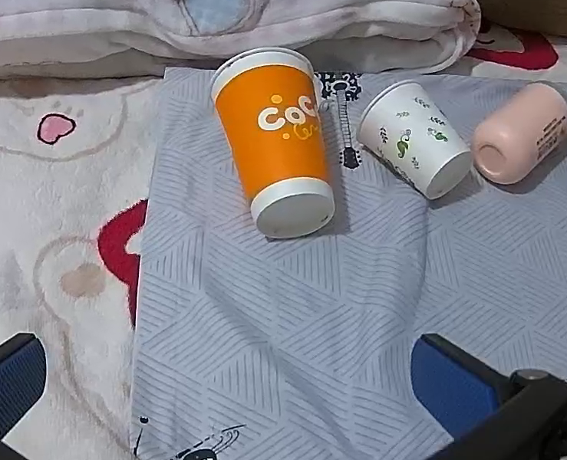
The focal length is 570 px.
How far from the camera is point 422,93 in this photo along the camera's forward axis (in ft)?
1.492

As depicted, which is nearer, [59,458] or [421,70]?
[59,458]

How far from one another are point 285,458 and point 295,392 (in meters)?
0.044

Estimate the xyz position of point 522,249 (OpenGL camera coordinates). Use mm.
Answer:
(200, -17, -449)

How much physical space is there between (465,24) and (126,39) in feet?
1.139

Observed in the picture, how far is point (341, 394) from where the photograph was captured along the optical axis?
36.3 centimetres

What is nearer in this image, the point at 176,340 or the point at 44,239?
the point at 176,340

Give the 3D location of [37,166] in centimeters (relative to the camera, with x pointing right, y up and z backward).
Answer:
(-21.2, 5.5, -46.4)

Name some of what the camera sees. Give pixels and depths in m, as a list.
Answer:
- pink cup (519,132): 0.452 m
- small white leaf-print cup (412,136): 0.437 m

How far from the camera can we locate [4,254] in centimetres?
40.6

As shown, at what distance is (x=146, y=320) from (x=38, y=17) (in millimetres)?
282

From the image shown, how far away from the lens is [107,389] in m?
0.357

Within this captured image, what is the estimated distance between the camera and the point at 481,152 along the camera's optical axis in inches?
18.66

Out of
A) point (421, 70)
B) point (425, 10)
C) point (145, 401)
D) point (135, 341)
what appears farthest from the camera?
point (421, 70)

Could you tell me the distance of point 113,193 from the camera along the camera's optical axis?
1.535 ft

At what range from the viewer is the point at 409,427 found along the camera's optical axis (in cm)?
34.2

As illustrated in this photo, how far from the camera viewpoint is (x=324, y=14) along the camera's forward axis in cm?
50.3

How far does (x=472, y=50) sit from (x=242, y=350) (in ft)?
1.527
